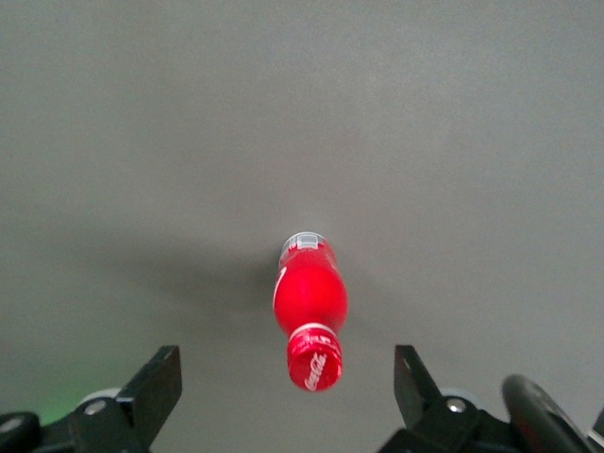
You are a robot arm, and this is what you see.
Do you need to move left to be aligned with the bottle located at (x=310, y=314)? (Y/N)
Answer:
N
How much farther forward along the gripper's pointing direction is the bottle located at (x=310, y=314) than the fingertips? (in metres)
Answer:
Roughly 0.037 m
